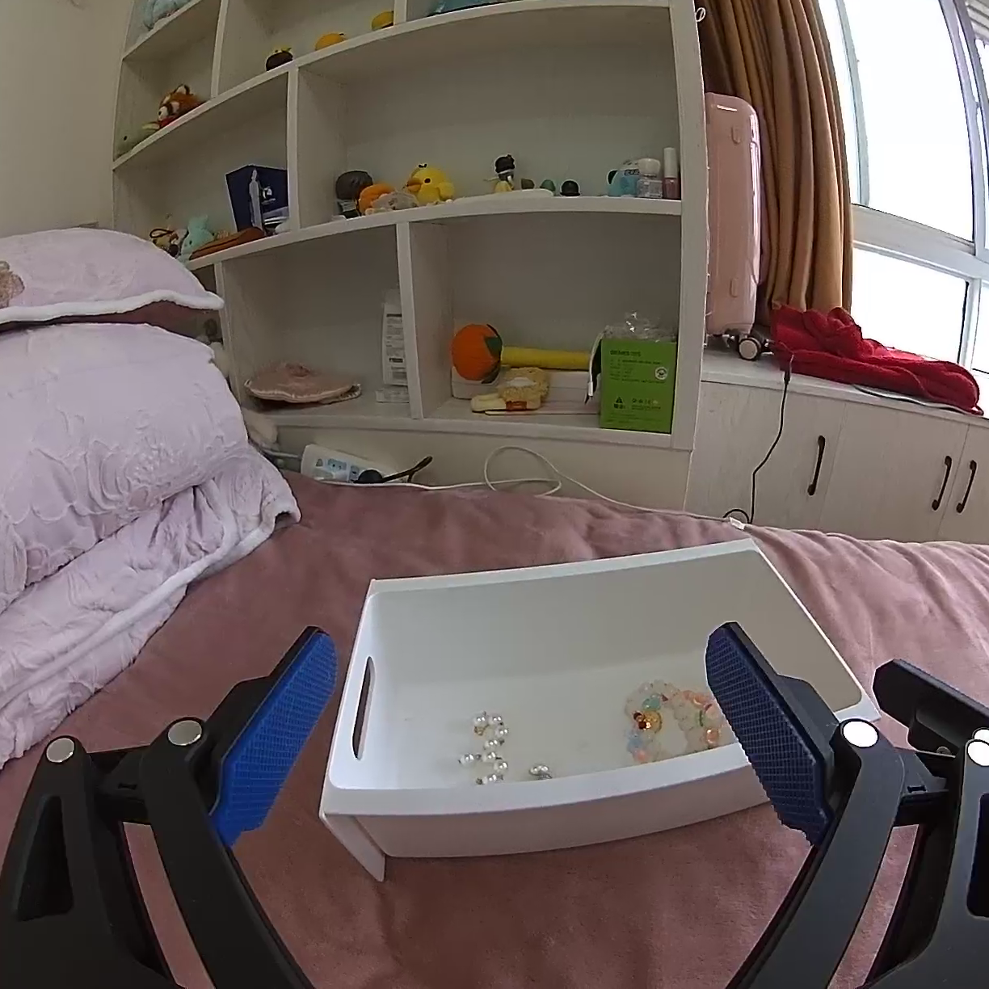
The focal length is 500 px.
Q: Toward the red cloth @ (810, 341): does the white box @ (550, 647) go closer to the camera or farther from the camera?
A: farther
Q: Using the red cloth @ (810, 341) as the anchor, say whether the green box @ (635, 381) is right or left of it in the image.
A: left
Q: Direction check: does moving the white box @ (550, 647) to the red cloth @ (810, 341) mean going left or right in the image?
A: right
Q: Is the green box @ (635, 381) too wide to be grasped by fingers that can open only to 22 centimeters? Answer yes or no.
A: no
Q: Picture-wise, does getting the red cloth @ (810, 341) to the white box @ (550, 647) require moving it down or up?
A: down
Q: which way does the white box @ (550, 647) move in the image to get to the green box @ (635, 381), up or down?
A: up
Q: i need to know: does the green box @ (635, 381) go farther from the camera or closer to the camera when it's moved to the white box @ (550, 647)?
A: closer
